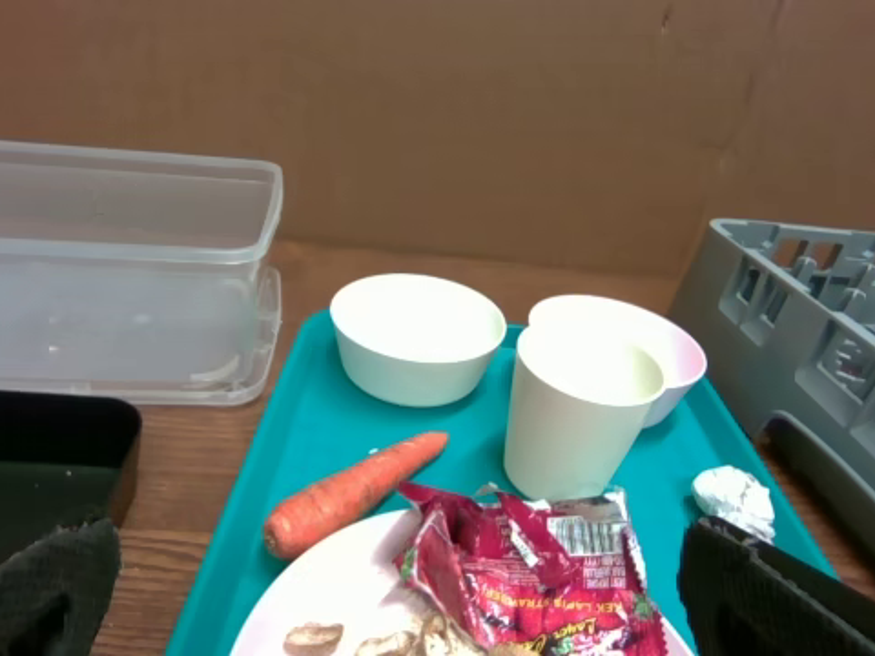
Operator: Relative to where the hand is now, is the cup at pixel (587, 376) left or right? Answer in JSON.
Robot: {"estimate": "right"}
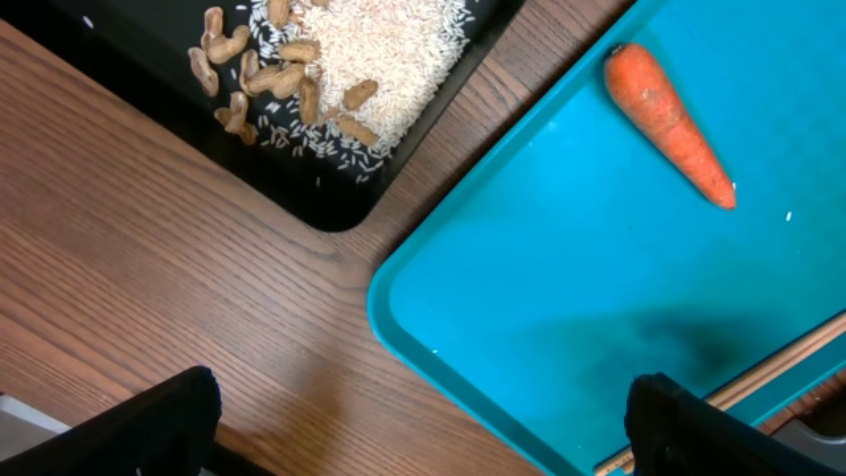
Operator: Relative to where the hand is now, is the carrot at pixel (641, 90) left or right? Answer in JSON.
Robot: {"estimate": "right"}
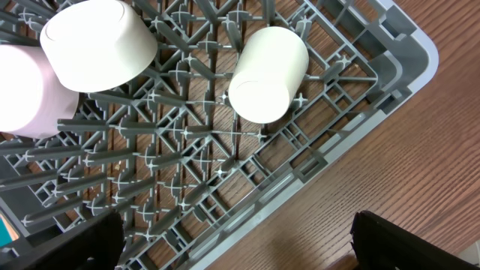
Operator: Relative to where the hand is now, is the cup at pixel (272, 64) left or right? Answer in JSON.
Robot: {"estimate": "right"}
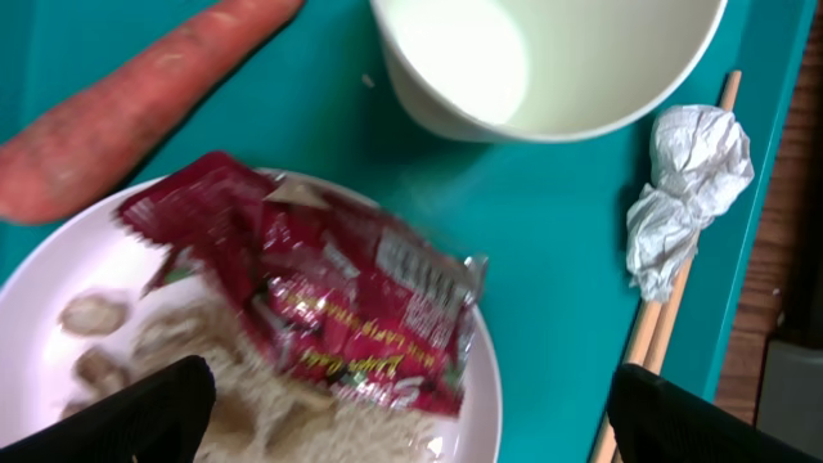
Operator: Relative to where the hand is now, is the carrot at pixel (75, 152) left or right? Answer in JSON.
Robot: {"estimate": "left"}
